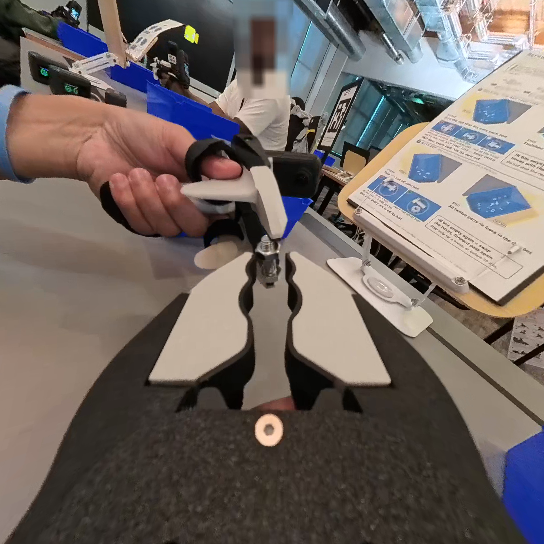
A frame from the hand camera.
Q1. Tell me how far into the scene the spot at pixel 343,257 sits, measured from the camera. Give it in centimetres. Tell me briefly.
A1. Looks like 57.7 centimeters.

Q2. Which is farther from the spot the photo was taken from, the spot at pixel 347,145 or the spot at pixel 410,171? Tell me briefly.
A2. The spot at pixel 347,145 lies farther out.

Q3. More than 88 centimeters between the camera and the spot at pixel 463,163? Write 1 for yes and 0 for no.
A3. 0

Q4. camera to the spot at pixel 29,397 distance pls
Give it in centimetres. Tell me briefly.
A4. 15.0 centimeters.

Q5. How far apart are the spot at pixel 463,163 and the spot at pixel 347,145 in real space, point to point? Give it in centimetres. Tell me briefly.
A5. Estimated: 271.5 centimeters.

Q6. Which sits in front relative to the camera, the spot at pixel 503,139 or the spot at pixel 436,74? Tell me briefly.
A6. Looks like the spot at pixel 503,139.

